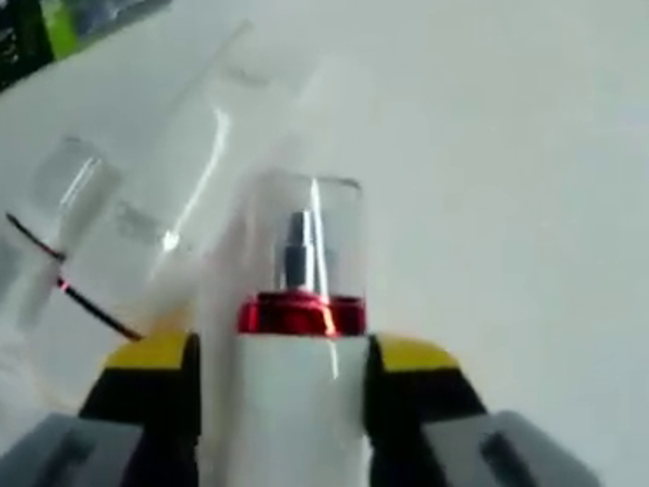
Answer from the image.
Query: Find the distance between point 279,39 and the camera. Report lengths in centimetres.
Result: roughly 17.0 cm
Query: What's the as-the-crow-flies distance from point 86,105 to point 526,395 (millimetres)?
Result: roughly 251 mm
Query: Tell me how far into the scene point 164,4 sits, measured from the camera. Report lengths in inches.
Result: roughly 6.6 in
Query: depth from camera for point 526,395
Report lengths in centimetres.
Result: roughly 13.9 cm
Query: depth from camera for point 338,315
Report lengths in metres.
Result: roughly 0.098 m
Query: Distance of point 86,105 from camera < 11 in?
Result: yes
